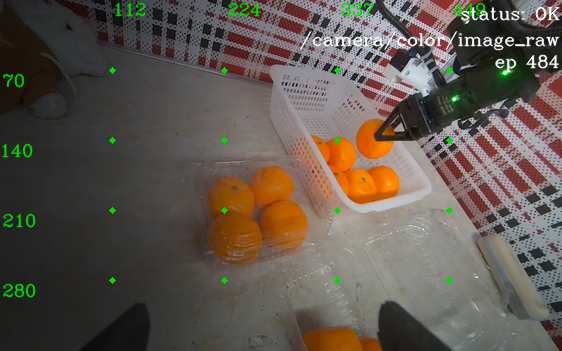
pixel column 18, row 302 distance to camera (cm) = 21.9
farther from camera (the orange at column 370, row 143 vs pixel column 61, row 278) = orange at column 370, row 143
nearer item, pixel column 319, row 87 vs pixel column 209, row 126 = pixel column 209, row 126
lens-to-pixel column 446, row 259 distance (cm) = 55.8
